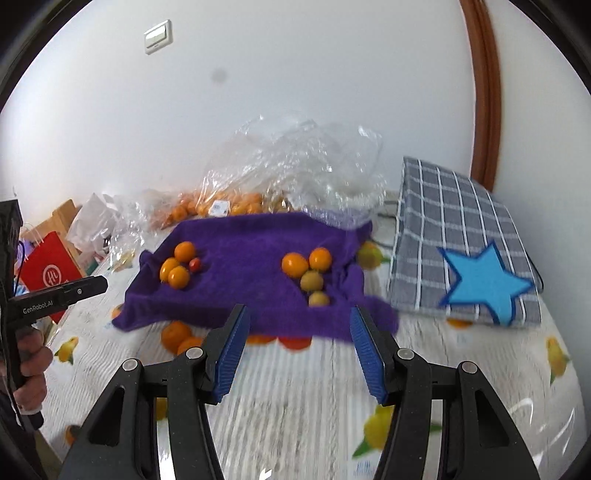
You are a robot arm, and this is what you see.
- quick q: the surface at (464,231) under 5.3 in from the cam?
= no
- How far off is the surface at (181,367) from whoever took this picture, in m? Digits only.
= 0.064
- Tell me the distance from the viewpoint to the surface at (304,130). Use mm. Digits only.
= 447
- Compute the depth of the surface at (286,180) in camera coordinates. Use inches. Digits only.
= 16.9
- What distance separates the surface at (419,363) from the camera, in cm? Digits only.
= 6.7
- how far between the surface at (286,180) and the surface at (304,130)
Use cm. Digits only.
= 13.2
